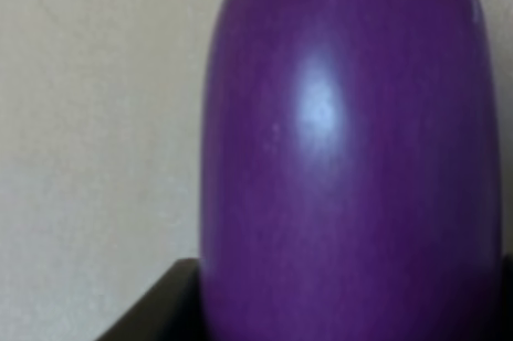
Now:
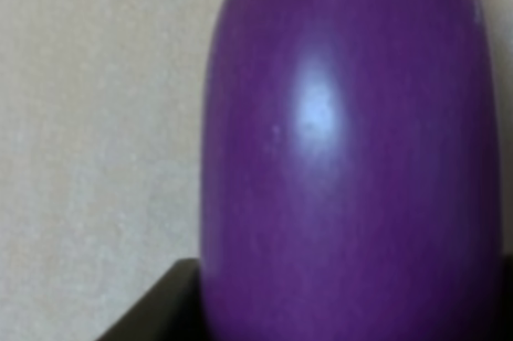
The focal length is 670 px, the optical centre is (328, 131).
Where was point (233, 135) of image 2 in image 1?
moved
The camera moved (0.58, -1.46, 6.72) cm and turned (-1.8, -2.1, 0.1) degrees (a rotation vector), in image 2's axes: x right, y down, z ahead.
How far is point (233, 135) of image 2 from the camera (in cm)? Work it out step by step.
In image 1: it moved, so can't triangulate
Depth by eye ~ 9.2 cm
